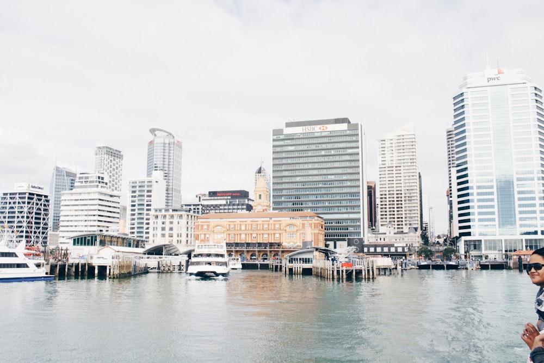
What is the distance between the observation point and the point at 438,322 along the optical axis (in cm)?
4316

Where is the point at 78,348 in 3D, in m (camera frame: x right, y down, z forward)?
(-13.67, 11.77, 33.41)

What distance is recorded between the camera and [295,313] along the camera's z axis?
48219mm

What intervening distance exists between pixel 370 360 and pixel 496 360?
825cm

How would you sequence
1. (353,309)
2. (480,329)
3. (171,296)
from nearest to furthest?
(480,329)
(353,309)
(171,296)

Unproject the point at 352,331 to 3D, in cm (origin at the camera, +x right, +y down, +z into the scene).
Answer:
(661, 1237, 3894)

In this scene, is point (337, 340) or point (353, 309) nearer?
point (337, 340)

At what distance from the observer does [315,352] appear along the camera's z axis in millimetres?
31953

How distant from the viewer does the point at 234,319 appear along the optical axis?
44.5 m

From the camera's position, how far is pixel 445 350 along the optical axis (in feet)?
108

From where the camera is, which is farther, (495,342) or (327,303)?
(327,303)

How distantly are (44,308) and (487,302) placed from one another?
51524 millimetres

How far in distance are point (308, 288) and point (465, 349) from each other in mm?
43578

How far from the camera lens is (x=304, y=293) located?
2694 inches

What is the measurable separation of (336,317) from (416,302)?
16217mm

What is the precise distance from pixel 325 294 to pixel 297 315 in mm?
21209

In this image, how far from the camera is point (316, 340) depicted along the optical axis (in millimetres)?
35344

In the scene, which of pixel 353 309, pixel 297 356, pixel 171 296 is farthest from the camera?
pixel 171 296

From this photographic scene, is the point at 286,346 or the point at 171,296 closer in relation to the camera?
the point at 286,346

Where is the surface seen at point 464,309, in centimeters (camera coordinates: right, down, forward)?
(2108, 1403, 5166)

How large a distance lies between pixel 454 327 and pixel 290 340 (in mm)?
15525

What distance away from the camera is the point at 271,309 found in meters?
50.7

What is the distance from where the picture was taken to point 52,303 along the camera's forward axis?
178ft
